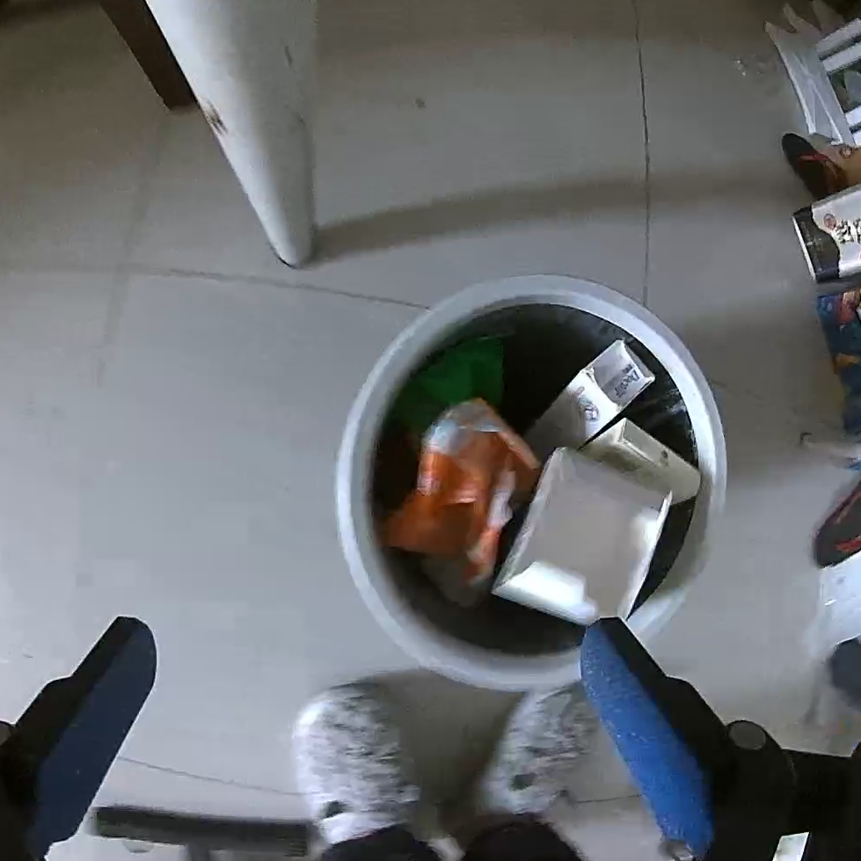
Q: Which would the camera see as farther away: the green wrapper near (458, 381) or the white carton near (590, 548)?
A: green wrapper
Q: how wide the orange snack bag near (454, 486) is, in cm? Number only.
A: 6.6
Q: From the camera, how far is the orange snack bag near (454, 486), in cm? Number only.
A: 32.5
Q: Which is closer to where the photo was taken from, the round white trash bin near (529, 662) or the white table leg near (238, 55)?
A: white table leg
